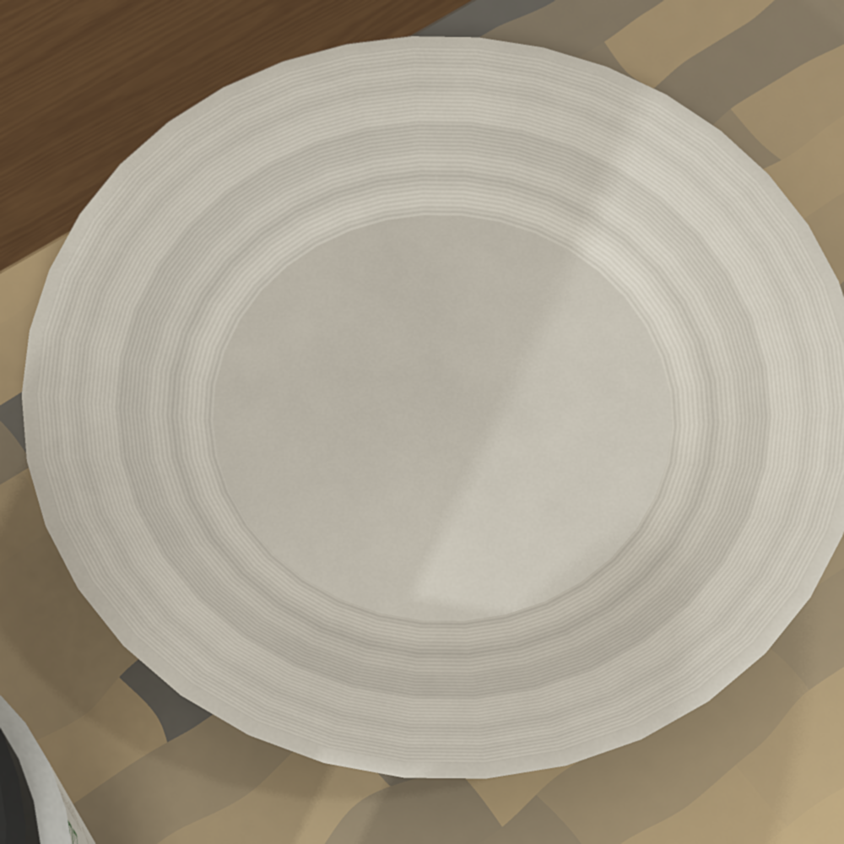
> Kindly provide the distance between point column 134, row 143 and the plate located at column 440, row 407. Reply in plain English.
The Euclidean distance from point column 134, row 143 to the plate located at column 440, row 407 measures 122.9 centimetres.
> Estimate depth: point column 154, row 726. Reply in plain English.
Judging by eye, point column 154, row 726 is 37.8 centimetres from the camera.
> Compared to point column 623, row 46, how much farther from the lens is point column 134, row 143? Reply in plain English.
The front-to-back separation from point column 623, row 46 back to point column 134, row 143 is 112.4 centimetres.
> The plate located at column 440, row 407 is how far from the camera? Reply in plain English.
The range from the camera to the plate located at column 440, row 407 is 40.9 centimetres.
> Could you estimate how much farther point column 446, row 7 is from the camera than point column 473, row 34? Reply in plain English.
The depth gap between point column 473, row 34 and the farther point column 446, row 7 is 119.9 centimetres.
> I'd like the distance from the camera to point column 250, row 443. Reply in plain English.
The distance from the camera to point column 250, row 443 is 40.4 centimetres.
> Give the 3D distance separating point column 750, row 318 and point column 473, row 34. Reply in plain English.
The straight-line distance between point column 750, row 318 and point column 473, row 34 is 11.1 centimetres.
